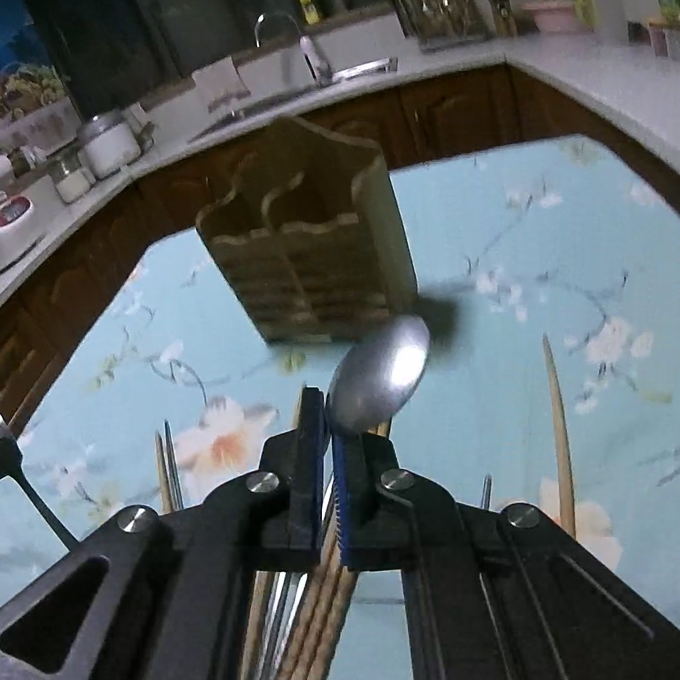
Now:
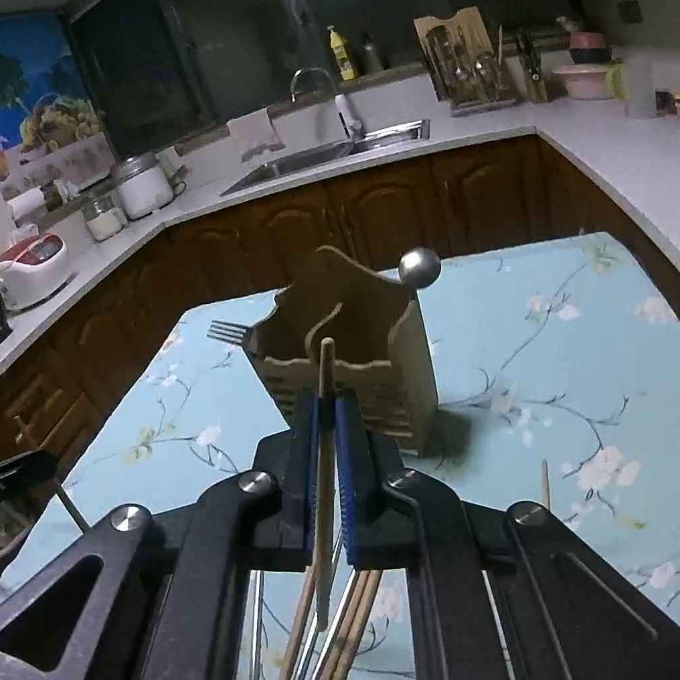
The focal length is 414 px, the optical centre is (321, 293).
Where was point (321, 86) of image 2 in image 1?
[286, 30]
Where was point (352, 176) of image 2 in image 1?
[319, 112]
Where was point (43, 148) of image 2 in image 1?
[8, 117]
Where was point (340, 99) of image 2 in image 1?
[305, 41]
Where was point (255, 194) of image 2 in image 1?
[222, 137]
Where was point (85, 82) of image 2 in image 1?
[48, 49]
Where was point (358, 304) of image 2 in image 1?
[320, 172]
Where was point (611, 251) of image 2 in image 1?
[590, 148]
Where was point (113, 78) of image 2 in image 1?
[76, 42]
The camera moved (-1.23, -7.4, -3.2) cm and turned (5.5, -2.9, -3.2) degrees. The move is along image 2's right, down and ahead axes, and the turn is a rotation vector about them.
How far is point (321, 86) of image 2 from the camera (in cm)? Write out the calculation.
In image 1: (286, 30)
Lens distortion: too large to triangulate
Estimated depth ≈ 167.3 cm
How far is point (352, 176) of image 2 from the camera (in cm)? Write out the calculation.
In image 1: (319, 112)
Lens distortion: too large to triangulate
Estimated depth ≈ 130.7 cm
